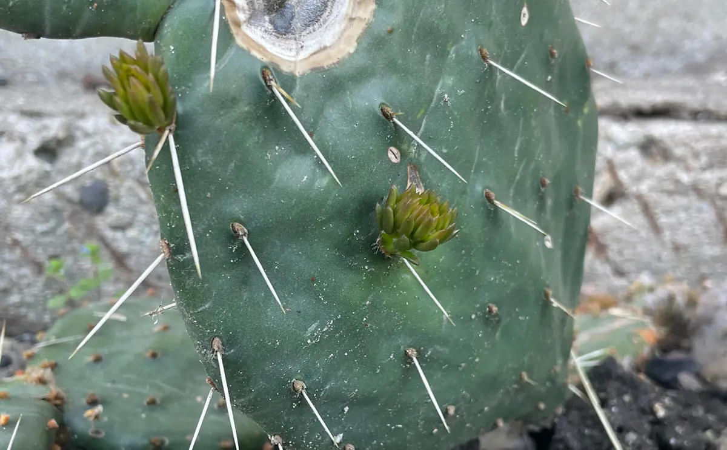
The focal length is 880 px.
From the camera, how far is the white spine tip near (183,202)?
Judging by eye, the white spine tip near (183,202) is 0.23m from the camera.
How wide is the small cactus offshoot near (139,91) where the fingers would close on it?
For the small cactus offshoot near (139,91), the width is 0.02m.
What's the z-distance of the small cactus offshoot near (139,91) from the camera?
Measured from the camera, the small cactus offshoot near (139,91) is 0.21m away.
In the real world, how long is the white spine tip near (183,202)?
Physically, the white spine tip near (183,202) is about 0.04m in length.
